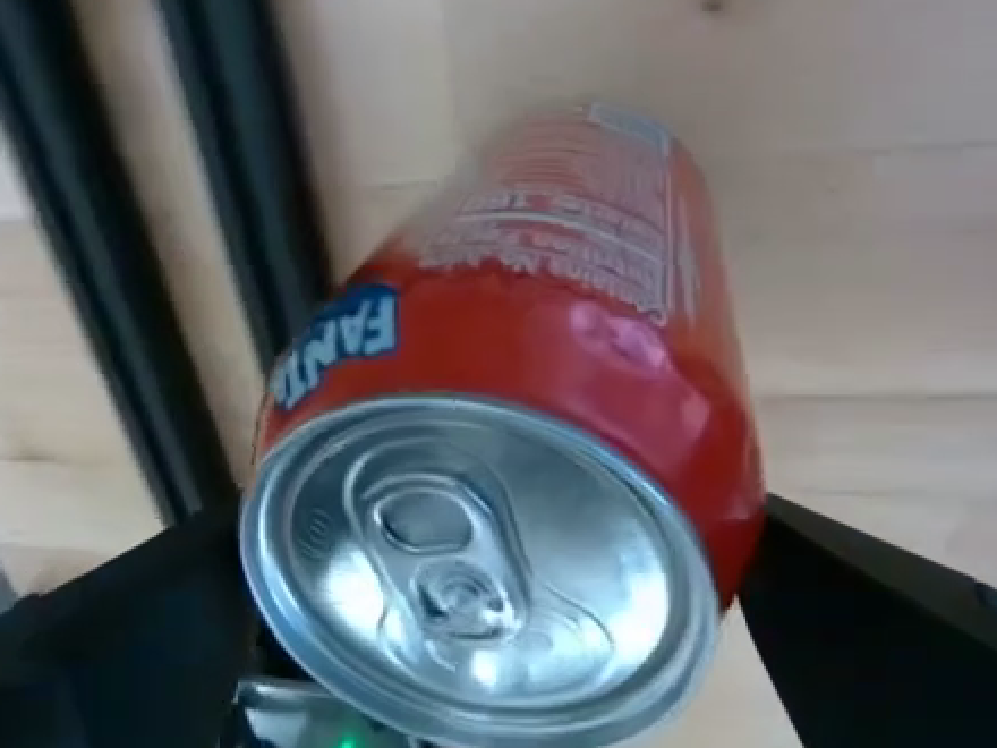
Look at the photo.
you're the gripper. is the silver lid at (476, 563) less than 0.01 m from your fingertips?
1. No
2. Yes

1. No

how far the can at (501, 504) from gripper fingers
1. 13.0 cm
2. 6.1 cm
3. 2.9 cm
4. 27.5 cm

3. 2.9 cm

